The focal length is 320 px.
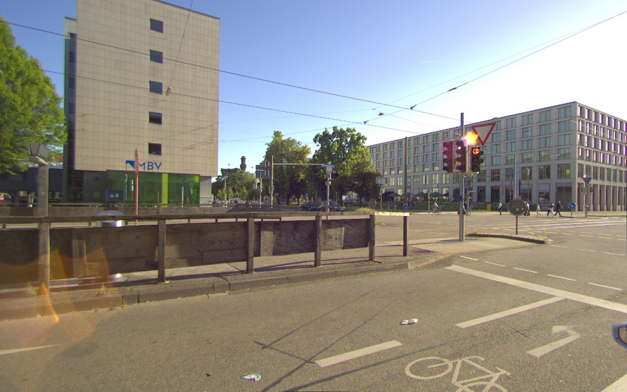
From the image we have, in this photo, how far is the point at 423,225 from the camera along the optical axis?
58.5 feet

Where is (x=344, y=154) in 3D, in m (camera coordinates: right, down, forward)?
(5.98, -8.85, 67.36)

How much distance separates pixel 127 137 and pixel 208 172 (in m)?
9.03

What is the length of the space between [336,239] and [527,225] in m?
16.7

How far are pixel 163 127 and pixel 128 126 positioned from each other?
11.2 feet

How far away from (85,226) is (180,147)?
35.3 meters

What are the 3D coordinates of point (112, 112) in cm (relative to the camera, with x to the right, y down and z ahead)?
(-2136, -865, 3374)

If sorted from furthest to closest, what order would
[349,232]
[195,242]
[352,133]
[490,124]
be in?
[352,133], [490,124], [349,232], [195,242]

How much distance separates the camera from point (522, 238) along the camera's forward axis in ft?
38.7

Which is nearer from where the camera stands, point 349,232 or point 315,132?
point 349,232

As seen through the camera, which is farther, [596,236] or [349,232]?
[596,236]

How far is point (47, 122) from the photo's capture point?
2861 cm

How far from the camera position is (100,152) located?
109 ft

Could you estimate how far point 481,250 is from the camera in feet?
30.3

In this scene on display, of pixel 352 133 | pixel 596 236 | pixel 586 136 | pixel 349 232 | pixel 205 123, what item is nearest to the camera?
pixel 349 232

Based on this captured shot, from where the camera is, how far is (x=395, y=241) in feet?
34.9

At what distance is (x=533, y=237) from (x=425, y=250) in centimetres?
567

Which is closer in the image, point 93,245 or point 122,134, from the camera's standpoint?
point 93,245

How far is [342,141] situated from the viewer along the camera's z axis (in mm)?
67196

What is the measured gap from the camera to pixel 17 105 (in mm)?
22190

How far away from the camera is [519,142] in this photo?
260 feet

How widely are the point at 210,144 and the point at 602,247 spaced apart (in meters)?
36.8

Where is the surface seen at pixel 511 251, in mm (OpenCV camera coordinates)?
(5604, 1462, 9195)
